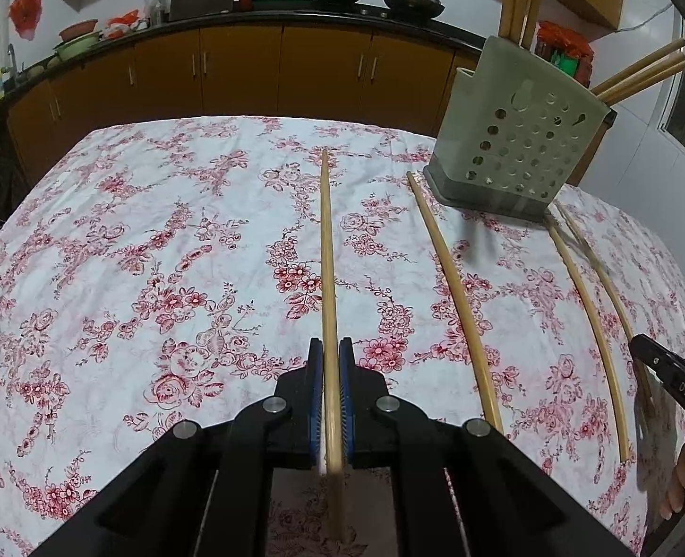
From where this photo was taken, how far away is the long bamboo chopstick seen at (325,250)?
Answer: approximately 0.165 m
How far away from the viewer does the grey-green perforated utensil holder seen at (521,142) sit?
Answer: approximately 0.173 m
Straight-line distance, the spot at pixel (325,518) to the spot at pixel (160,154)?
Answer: approximately 0.296 m
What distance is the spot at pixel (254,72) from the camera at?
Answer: approximately 0.999 m
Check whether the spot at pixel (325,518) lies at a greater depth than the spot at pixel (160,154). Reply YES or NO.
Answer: NO
